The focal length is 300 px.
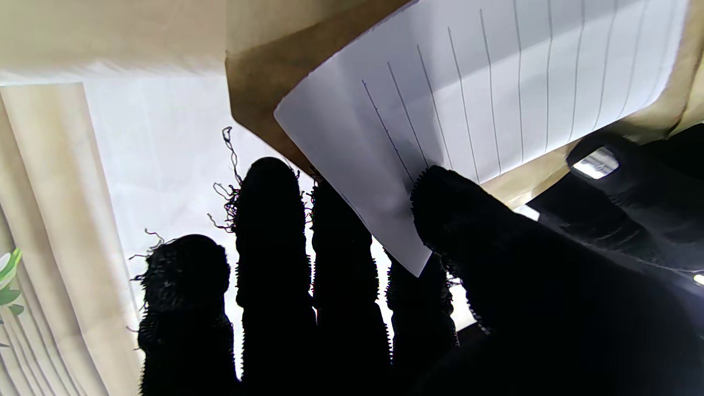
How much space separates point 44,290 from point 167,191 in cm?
21.8

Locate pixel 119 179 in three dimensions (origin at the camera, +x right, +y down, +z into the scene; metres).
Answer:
(-0.307, -0.025, 0.403)

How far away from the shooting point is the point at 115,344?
0.478 metres

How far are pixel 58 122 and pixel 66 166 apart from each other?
0.178ft

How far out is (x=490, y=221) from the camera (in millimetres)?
71

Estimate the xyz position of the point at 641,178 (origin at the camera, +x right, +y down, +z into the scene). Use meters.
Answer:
(0.119, -0.008, 0.120)

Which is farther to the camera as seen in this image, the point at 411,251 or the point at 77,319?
the point at 77,319

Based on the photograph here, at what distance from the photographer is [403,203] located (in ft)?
0.349

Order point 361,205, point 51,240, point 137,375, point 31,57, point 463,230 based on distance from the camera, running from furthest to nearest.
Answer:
point 137,375
point 51,240
point 31,57
point 361,205
point 463,230

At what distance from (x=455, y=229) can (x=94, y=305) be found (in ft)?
1.865

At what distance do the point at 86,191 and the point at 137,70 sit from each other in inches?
6.83

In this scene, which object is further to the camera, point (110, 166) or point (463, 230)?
point (110, 166)

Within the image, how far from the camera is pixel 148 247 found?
44.8 centimetres

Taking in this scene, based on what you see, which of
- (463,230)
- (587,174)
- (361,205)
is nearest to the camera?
(463,230)

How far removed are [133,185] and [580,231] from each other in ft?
1.609

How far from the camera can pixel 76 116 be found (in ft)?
1.193

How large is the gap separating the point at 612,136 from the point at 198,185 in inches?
18.14

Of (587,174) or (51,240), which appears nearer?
(587,174)

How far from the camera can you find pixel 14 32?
1.045ft

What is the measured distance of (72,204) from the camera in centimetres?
39.4

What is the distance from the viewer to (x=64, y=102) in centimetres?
35.5

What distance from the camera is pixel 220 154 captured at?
0.441 metres

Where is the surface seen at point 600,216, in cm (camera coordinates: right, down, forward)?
(13.1, 1.0, 15.3)
